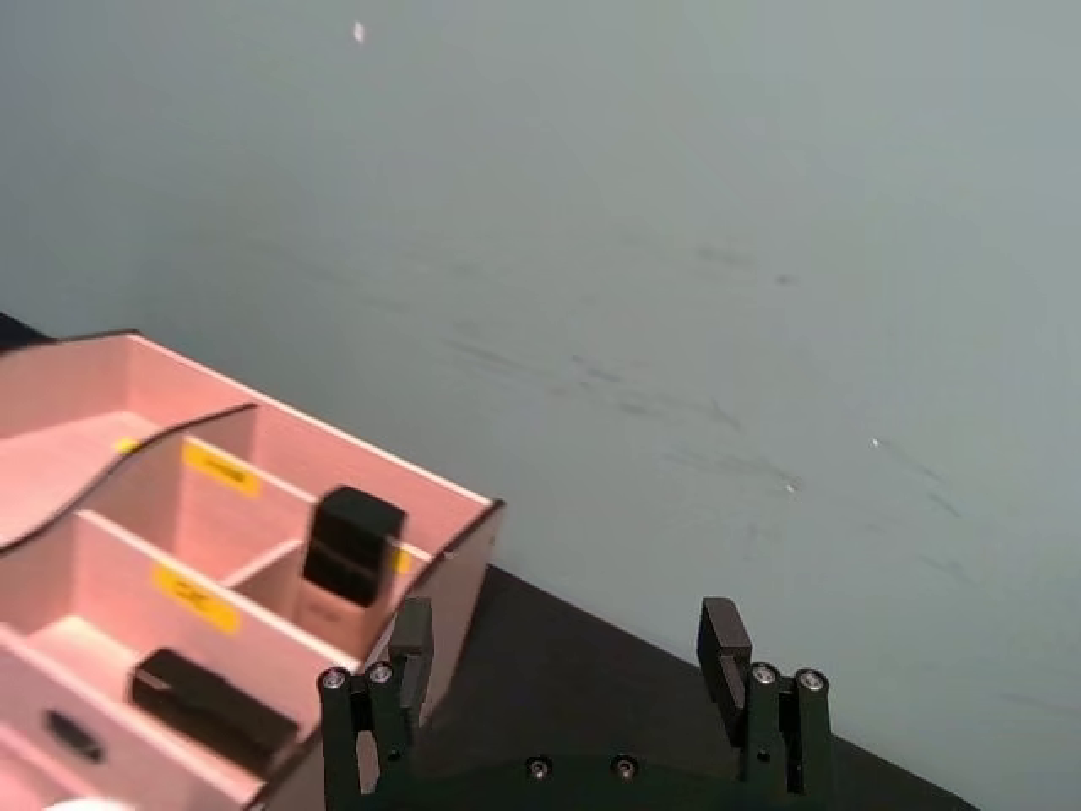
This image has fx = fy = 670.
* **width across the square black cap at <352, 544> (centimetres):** 4
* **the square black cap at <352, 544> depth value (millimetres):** 293
